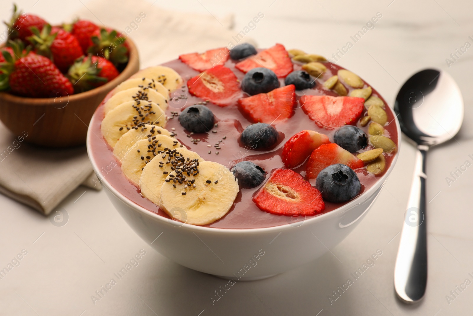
Seen from the camera, the smoothie bowl @ (243, 158) lies at a depth of 0.280 meters.
The distance between the lens and the whole strawberry @ (56, 46) is 0.383 meters.
In real life, the strawberry slice @ (289, 195) is about 0.027 meters long.
Width-wise, the smoothie bowl @ (243, 158) comes in at 0.134 meters.
